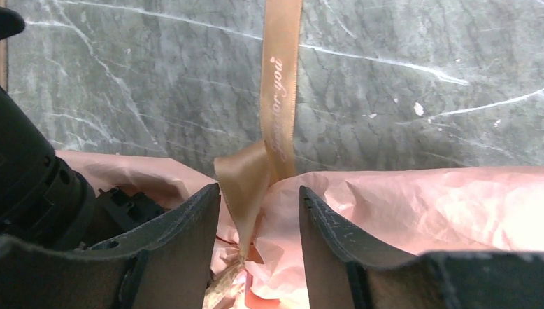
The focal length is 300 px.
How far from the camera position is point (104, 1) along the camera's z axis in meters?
0.251

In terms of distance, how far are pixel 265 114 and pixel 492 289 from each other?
0.195m

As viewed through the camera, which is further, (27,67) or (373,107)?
(27,67)

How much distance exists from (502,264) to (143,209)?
16.7 cm

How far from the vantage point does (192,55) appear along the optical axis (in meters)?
0.233

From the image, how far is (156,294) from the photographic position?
7.0 cm

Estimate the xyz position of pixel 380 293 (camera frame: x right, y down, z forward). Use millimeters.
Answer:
(17, 22, 48)

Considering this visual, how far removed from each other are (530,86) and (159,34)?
25.9 cm

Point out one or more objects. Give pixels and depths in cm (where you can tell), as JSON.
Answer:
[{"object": "paper", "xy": [430, 211]}, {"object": "tan ribbon", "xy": [280, 92], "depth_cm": 21.6}]

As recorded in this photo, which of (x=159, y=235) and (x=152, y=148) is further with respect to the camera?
(x=152, y=148)

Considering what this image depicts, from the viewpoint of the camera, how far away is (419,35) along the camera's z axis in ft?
0.643

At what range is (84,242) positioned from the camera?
11.8 cm

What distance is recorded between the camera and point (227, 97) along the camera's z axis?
8.93 inches

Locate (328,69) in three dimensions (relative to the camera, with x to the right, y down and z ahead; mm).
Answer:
(39, -59, 210)

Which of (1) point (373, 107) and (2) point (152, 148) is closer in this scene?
(1) point (373, 107)

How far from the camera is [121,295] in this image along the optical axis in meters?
0.054

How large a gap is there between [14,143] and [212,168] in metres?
0.143

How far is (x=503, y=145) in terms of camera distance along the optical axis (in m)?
0.186
